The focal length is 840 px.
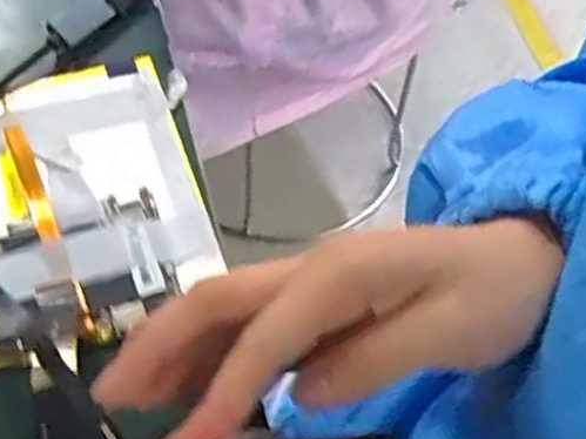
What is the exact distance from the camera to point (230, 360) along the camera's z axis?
0.239 metres

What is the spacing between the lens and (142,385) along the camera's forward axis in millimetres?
242

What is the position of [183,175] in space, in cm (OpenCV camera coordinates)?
(-4.4, -1.7, 33.4)

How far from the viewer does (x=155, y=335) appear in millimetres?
244

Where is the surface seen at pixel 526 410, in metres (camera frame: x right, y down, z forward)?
(0.071, 0.059, 0.259)

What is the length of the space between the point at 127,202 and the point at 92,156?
0.026 meters

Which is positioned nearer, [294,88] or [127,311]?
[127,311]

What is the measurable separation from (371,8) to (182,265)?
1.901 feet

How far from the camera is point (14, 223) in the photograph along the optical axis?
0.314m

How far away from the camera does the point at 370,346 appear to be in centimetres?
24.5

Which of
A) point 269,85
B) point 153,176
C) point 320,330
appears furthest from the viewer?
point 269,85

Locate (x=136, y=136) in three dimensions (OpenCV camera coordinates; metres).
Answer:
(-0.064, -0.033, 0.340)

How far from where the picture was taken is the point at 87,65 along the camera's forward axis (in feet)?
1.174

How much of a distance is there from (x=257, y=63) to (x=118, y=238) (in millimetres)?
478

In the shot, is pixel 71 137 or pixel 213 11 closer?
pixel 71 137

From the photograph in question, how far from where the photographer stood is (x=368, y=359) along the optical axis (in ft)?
0.803

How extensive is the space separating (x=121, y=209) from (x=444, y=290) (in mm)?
134

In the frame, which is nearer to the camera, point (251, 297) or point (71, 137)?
point (251, 297)

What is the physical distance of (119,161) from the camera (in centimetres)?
33.1

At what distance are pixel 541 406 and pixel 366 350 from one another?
58mm

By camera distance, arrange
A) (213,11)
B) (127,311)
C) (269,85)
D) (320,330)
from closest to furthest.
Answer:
(320,330)
(127,311)
(213,11)
(269,85)

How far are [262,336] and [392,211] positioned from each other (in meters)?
1.013

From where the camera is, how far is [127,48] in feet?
1.194
